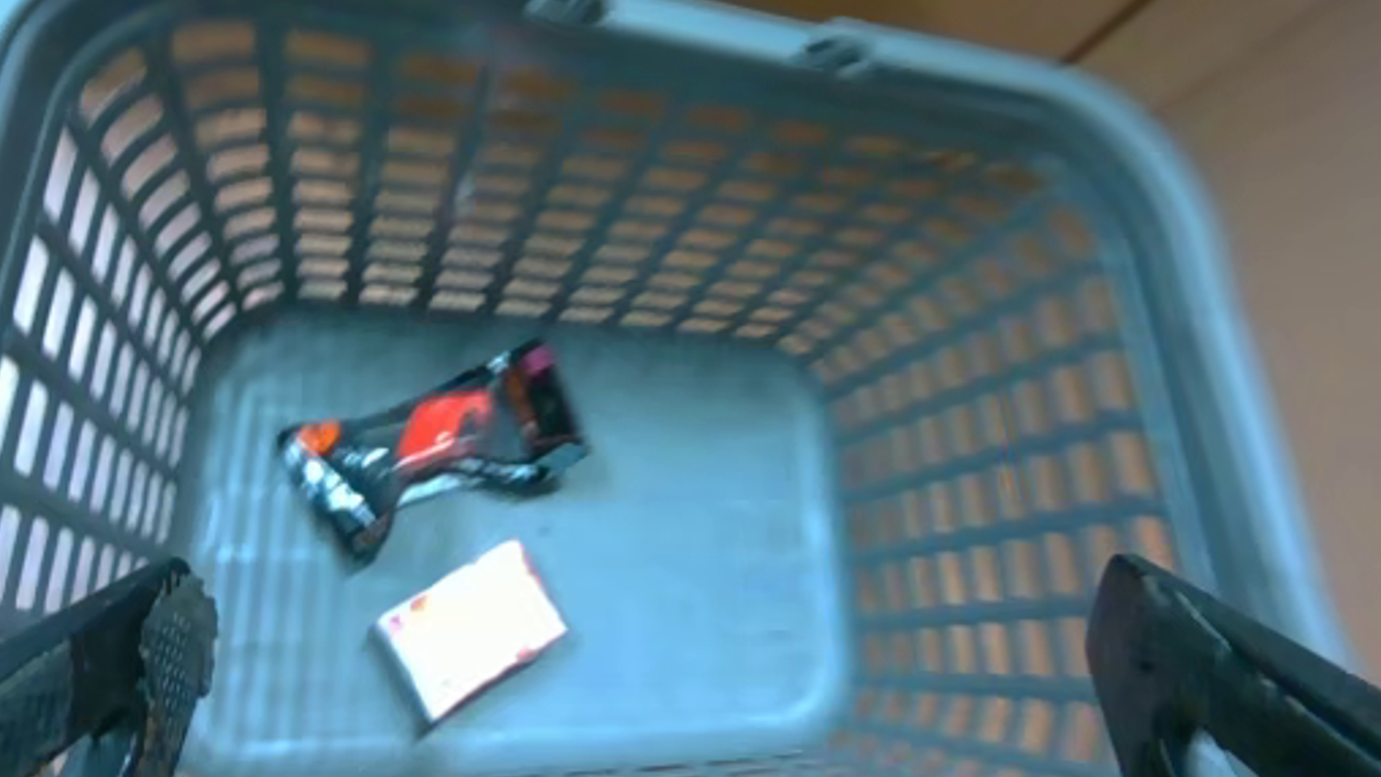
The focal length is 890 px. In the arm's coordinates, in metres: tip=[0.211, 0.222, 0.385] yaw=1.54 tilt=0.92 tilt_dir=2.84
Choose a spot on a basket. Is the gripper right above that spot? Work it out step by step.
Basket: at (333, 221)
Going straight down, the gripper lands at: (382, 665)
Error right in the image ~ -0.050 m
Error up in the image ~ 0.177 m
Image right, in the arm's axes = (cos(yaw), sin(yaw)) = (cos(1.54), sin(1.54)) = (0.031, 1.000)
Image up, in the arm's axes = (-sin(yaw), cos(yaw)) = (-1.000, 0.031)
Move = error right * image right + error up * image up = -0.050 * (0.031, 1.000) + 0.177 * (-1.000, 0.031) = (-0.179, -0.045) m
New position = tip + move = (0.211, 0.222) + (-0.179, -0.045) = (0.032, 0.177) m
Length of the move = sqrt((-0.179)**2 + (-0.045)**2) = 0.185 m
Lined up (within 0.02 m)? 0.185 >= 0.02, so no
